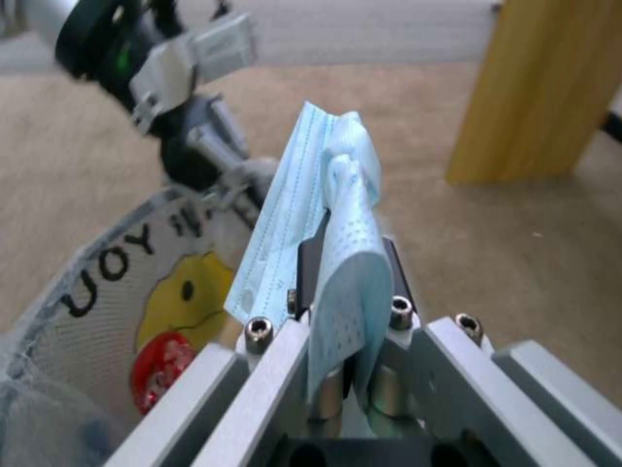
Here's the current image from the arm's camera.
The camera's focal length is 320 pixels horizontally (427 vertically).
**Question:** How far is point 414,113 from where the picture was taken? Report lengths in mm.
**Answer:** 984

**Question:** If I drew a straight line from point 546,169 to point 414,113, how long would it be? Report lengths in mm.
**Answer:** 378

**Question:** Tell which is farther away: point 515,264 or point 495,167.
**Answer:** point 495,167

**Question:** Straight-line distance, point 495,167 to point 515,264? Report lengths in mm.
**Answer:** 270

